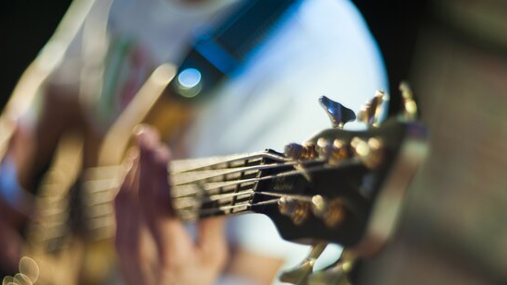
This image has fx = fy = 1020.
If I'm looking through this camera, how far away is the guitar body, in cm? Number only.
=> 120.6
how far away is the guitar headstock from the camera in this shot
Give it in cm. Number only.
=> 82.4
